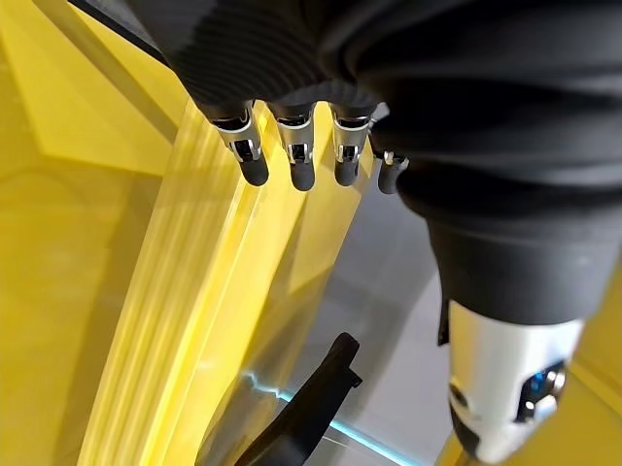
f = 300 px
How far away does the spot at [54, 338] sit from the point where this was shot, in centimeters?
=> 44.8
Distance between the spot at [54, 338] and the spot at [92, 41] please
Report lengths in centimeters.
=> 41.7
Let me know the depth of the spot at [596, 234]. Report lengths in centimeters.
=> 4.7
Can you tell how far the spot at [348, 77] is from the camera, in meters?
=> 0.065
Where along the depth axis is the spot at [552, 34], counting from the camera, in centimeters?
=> 3.8
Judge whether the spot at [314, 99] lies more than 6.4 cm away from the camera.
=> yes
